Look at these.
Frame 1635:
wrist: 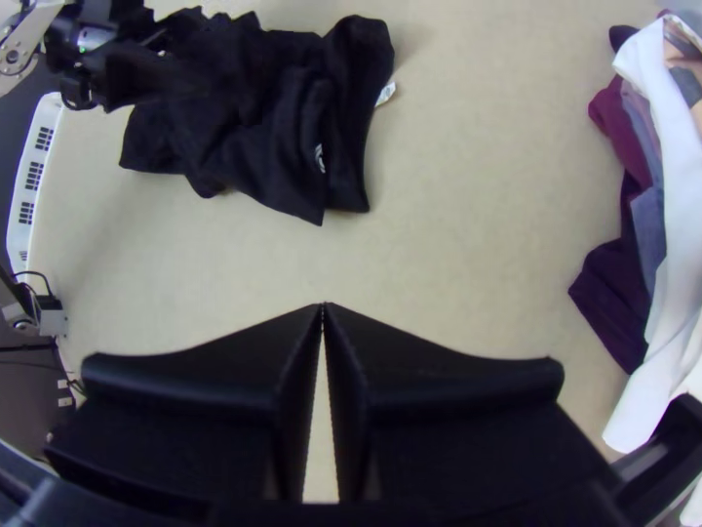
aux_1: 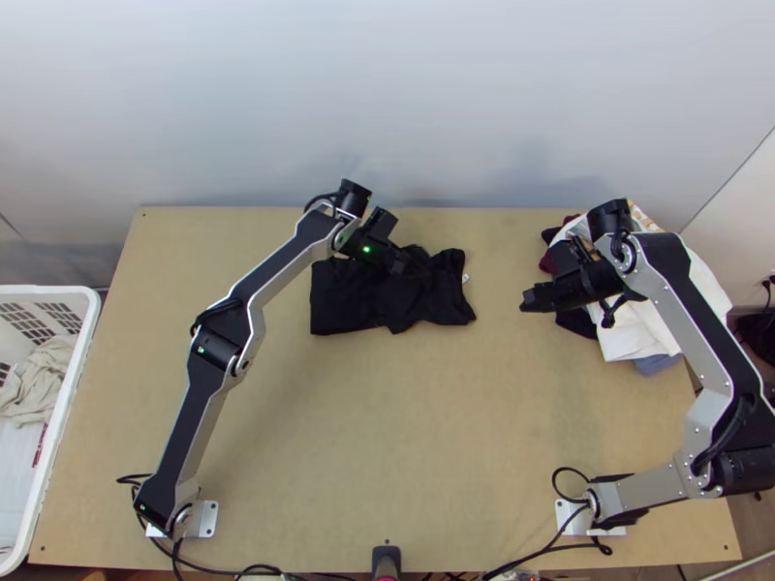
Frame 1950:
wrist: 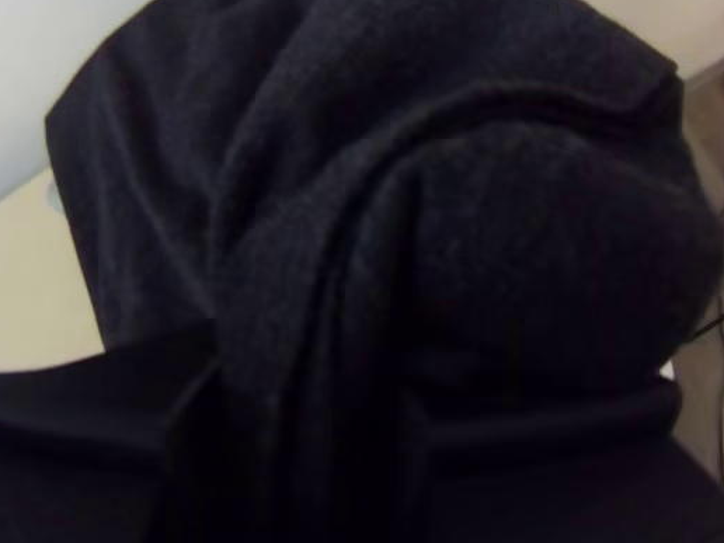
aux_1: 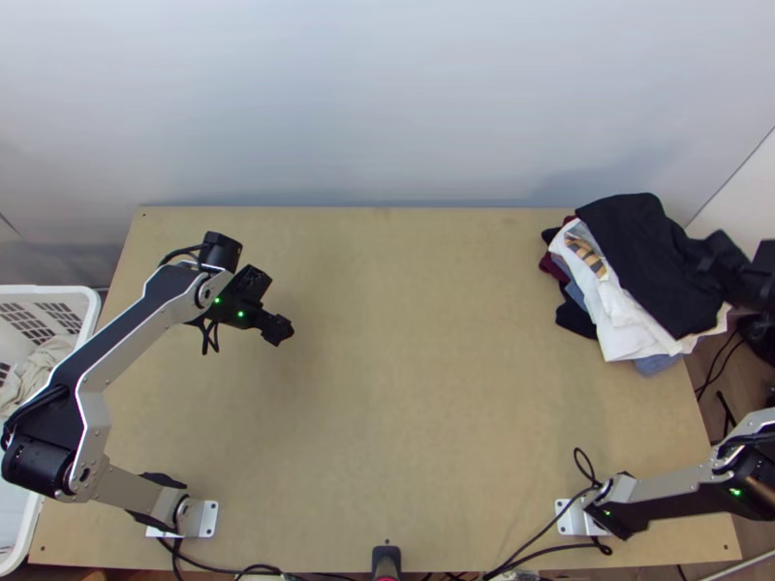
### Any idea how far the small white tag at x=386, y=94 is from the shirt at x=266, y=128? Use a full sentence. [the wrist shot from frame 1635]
The vector from the small white tag at x=386, y=94 to the shirt at x=266, y=128 has a length of 10.4 centimeters.

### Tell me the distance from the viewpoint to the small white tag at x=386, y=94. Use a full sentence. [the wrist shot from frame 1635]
From the look of it, the small white tag at x=386, y=94 is 25.4 centimeters from the camera.

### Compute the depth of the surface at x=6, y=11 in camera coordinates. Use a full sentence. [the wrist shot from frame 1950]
Measured from the camera, the surface at x=6, y=11 is 31.7 centimeters away.

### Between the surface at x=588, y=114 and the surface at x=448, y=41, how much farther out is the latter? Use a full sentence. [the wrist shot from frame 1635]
The distance from the camera to the surface at x=448, y=41 minus the distance to the surface at x=588, y=114 comes out to 3.9 centimeters.

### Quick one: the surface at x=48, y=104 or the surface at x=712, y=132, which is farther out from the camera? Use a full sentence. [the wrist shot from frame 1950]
Depth comparison of the surface at x=712, y=132 and the surface at x=48, y=104: the farther is the surface at x=712, y=132.

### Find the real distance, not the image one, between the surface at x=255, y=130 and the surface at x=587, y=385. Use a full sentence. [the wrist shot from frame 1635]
The estimated distance from the surface at x=587, y=385 to the surface at x=255, y=130 is 33.5 centimeters.

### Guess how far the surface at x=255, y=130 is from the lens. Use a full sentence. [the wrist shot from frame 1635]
The depth of the surface at x=255, y=130 is 24.7 centimeters.

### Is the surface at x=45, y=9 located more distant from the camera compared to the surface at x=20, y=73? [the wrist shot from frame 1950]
No

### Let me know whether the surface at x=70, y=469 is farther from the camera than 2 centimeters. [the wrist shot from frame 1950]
Yes

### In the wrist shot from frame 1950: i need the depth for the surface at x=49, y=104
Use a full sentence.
The z-distance from the camera to the surface at x=49, y=104 is 44.1 centimeters.

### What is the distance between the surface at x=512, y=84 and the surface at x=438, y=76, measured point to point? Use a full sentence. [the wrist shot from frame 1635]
Measured point to point, the surface at x=512, y=84 and the surface at x=438, y=76 are 6.3 centimeters apart.

